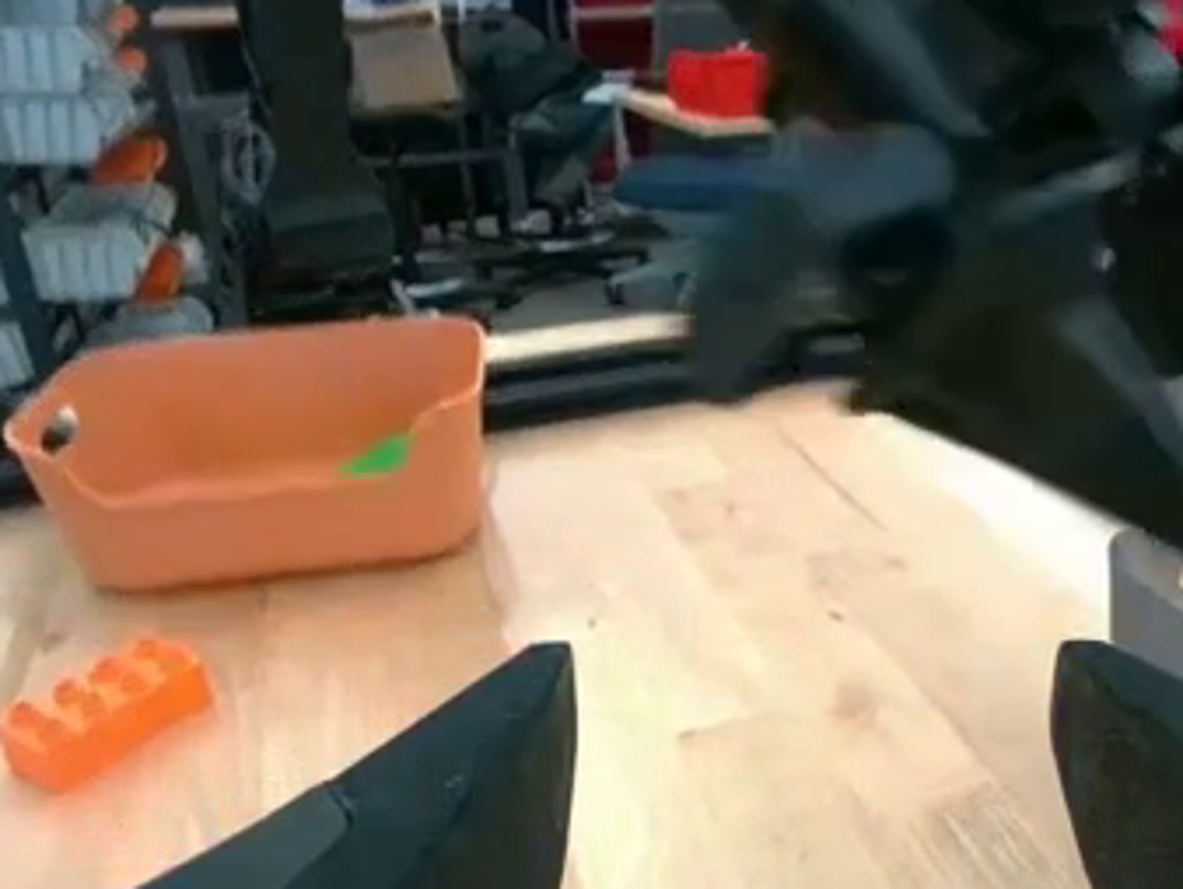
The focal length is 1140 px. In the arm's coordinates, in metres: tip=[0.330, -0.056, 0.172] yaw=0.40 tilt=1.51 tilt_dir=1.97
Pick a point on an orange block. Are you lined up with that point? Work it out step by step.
Orange block: at (71, 733)
Going straight down, the gripper lands: below the picture
Error right in the picture ≈ -0.235 m
Error up in the picture ≈ 0.227 m
Picture right, in the arm's axes = (cos(yaw), sin(yaw)) = (cos(0.40), sin(0.40)) = (0.921, 0.389)
Picture up, in the arm's axes = (-sin(yaw), cos(yaw)) = (-0.389, 0.921)
Move = error right * picture right + error up * picture up = -0.235 * (0.921, 0.389) + 0.227 * (-0.389, 0.921) = (-0.305, 0.118) m
Target = tip + move = (0.330, -0.056) + (-0.305, 0.118) = (0.025, 0.062) m
Distance to move = sqrt((-0.305)^2 + 0.118^2) = 0.327 m
Lined up (within 0.02 m)? 0.327 >= 0.02, so no
